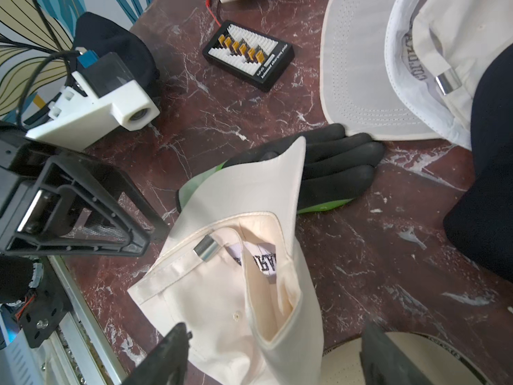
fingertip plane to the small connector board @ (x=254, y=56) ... 12.9 inches
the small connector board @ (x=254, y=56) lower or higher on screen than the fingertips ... higher
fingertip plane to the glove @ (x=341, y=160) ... 6.9 inches
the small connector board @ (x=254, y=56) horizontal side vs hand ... left
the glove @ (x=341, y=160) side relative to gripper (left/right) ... right
